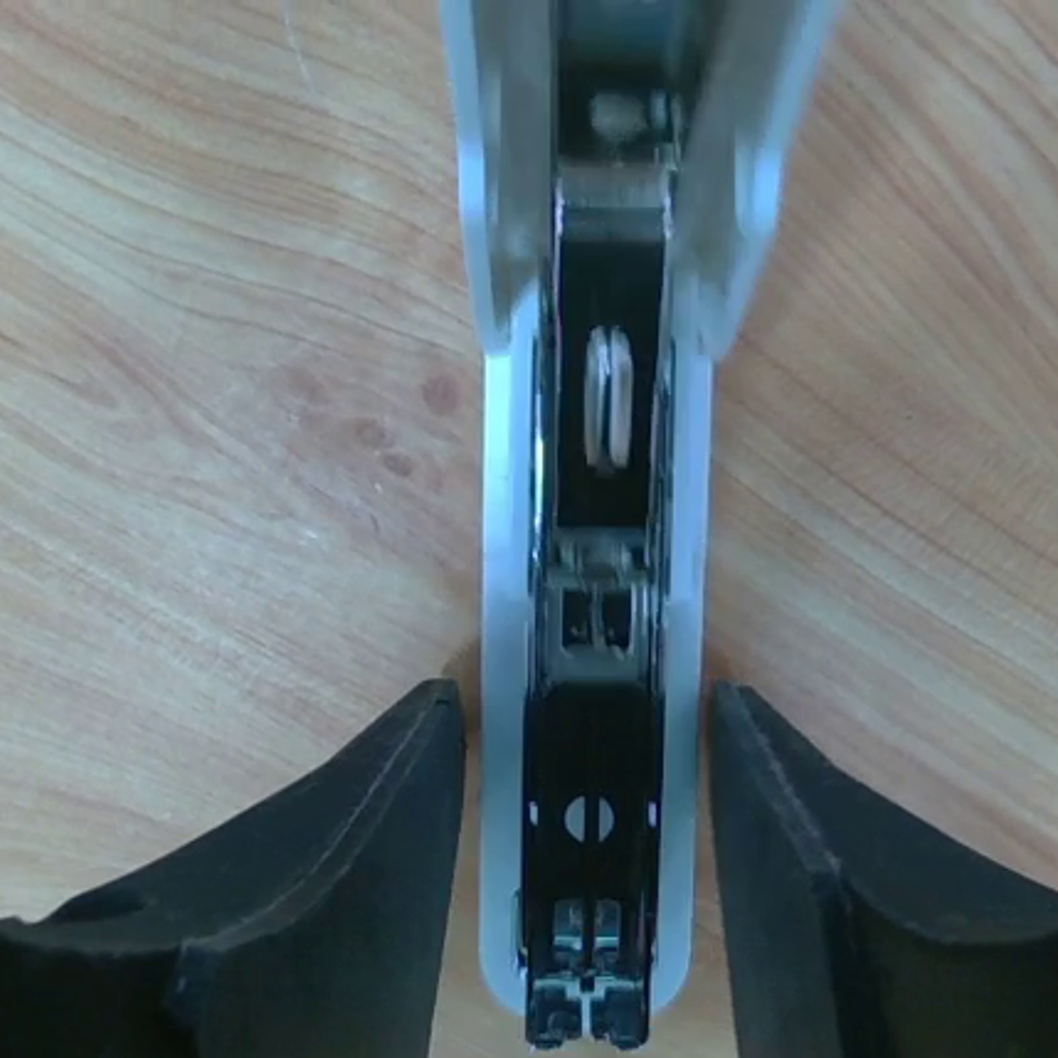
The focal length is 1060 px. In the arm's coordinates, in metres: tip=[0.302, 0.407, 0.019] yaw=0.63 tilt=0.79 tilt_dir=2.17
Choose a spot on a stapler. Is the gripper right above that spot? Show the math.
Stapler: pixel (630, 99)
Spot straight below the gripper: (544, 714)
Error right in the image ≈ 0.011 m
Error up in the image ≈ 0.074 m
Image right, in the arm's axes = (cos(yaw), sin(yaw)) = (cos(0.63), sin(0.63)) = (0.808, 0.589)
Image up, in the arm's axes = (-sin(yaw), cos(yaw)) = (-0.589, 0.808)
Move = error right × image right + error up × image up = 0.011 × (0.808, 0.589) + 0.074 × (-0.589, 0.808) = (-0.035, 0.066) m
New position = tip + move = (0.302, 0.407) + (-0.035, 0.066) = (0.267, 0.473) m
Distance to move = √((-0.035)² + 0.066²) = 0.075 m
Lined up (within 0.02 m)? 0.075 ≥ 0.02, so no
